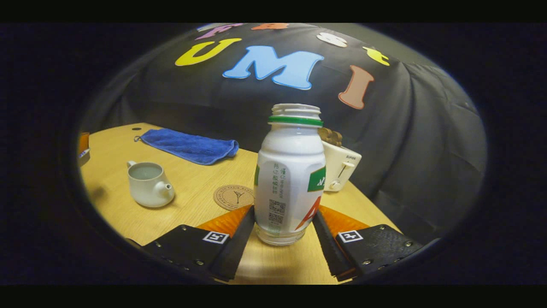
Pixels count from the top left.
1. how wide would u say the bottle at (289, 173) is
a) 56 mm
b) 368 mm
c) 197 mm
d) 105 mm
a)
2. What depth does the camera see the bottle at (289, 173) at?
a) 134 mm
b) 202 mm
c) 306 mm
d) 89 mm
d)
